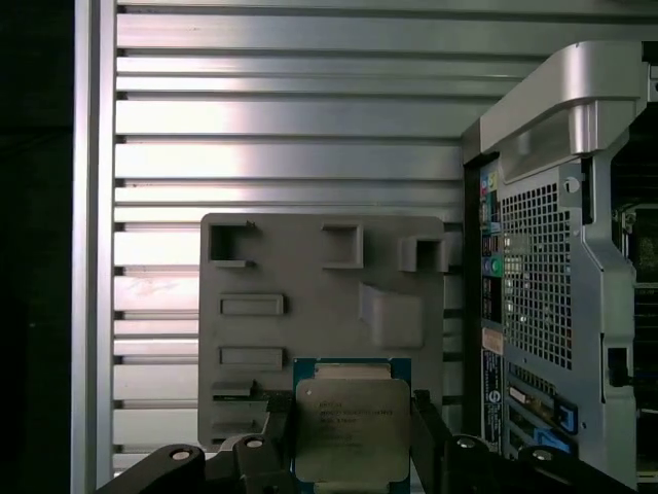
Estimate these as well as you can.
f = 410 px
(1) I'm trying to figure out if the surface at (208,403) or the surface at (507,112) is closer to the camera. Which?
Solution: surface at (507,112)
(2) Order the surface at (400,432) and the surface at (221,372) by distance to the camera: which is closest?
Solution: surface at (400,432)
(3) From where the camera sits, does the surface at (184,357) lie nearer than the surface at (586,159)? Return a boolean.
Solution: false
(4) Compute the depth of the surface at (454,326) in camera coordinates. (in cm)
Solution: 37.4
